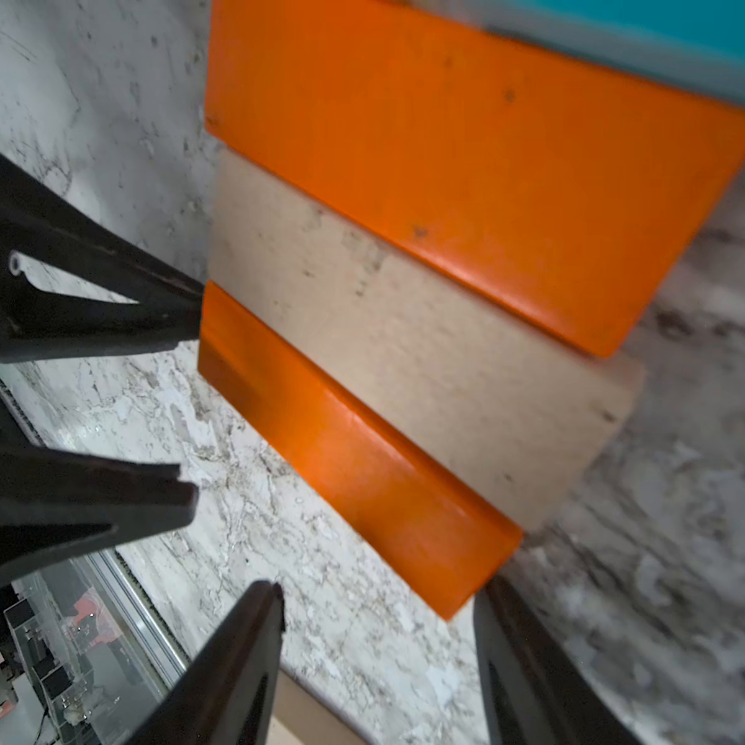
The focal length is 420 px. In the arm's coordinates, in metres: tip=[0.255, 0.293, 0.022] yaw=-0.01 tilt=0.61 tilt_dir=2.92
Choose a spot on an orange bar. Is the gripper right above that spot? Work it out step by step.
Orange bar: pixel (445, 539)
Where the gripper would land: (409, 557)
Offset right in the picture ≈ 0.017 m
Offset up in the picture ≈ 0.026 m
Picture right, in the arm's axes = (cos(yaw), sin(yaw)) = (cos(-0.01), sin(-0.01)) = (1.000, -0.010)
Picture up, in the arm's axes = (-sin(yaw), cos(yaw)) = (0.010, 1.000)
Move = offset right × picture right + offset up × picture up = 0.017 × (1.000, -0.010) + 0.026 × (0.010, 1.000) = (0.017, 0.026) m
Goal = tip + move = (0.255, 0.293) + (0.017, 0.026) = (0.272, 0.319) m
Distance to move = √(0.017² + 0.026²) = 0.031 m
Lined up (within 0.02 m)? 0.031 ≥ 0.02, so no
